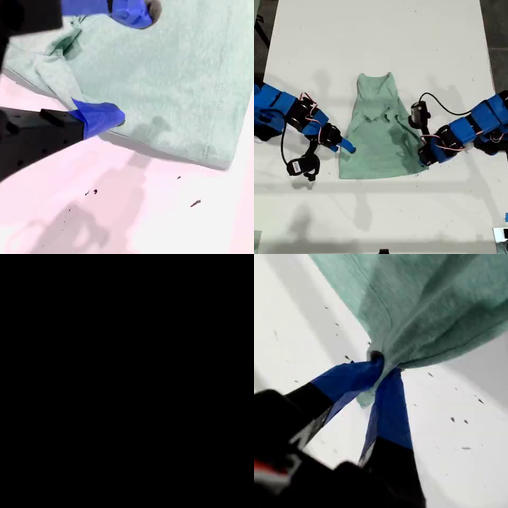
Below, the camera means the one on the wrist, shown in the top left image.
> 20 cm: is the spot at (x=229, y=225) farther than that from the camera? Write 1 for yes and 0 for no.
0
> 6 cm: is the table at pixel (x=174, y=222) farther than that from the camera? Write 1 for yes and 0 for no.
1
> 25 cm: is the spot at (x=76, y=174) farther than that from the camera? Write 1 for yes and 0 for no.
0
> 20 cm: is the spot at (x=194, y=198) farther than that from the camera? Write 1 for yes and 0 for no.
0
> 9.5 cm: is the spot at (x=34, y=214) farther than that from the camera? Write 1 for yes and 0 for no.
1
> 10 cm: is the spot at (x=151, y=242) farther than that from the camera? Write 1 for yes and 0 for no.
1
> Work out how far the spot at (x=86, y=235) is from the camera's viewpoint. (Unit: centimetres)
15.9
